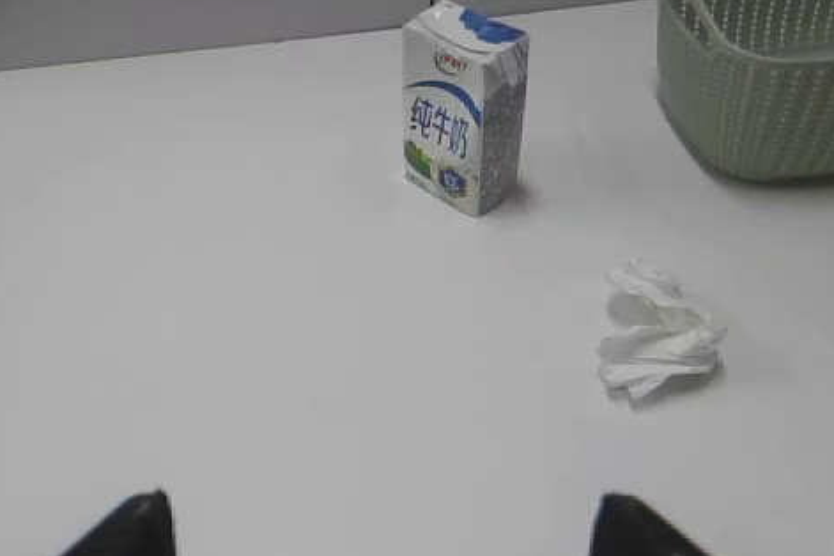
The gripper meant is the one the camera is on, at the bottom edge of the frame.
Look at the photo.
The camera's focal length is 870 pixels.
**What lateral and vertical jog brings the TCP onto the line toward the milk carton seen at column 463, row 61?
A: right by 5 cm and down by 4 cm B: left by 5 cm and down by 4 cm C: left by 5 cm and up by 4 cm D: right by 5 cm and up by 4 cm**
D

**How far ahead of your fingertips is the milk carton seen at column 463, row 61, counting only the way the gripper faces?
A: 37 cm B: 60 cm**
A

